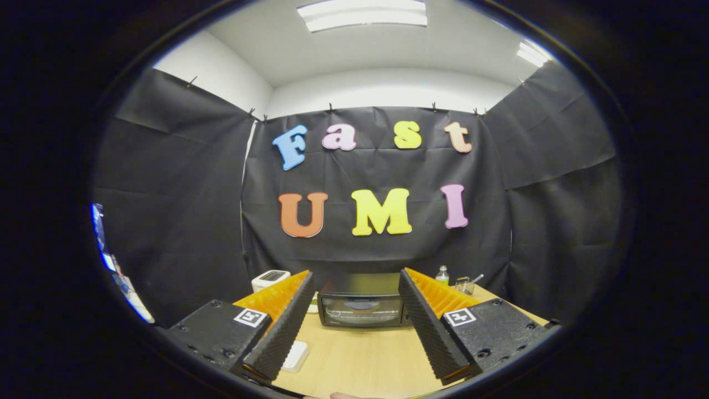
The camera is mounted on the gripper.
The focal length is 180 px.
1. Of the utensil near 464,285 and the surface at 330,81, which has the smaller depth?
Going with the utensil near 464,285.
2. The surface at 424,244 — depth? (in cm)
95.8 cm from the camera.
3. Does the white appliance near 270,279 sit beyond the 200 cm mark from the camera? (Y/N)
N.
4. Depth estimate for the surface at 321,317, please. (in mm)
It's roughly 480 mm from the lens.
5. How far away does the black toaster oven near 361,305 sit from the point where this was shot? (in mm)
The depth is 468 mm.
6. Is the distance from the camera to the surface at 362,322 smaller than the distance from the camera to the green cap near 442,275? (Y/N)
Y.
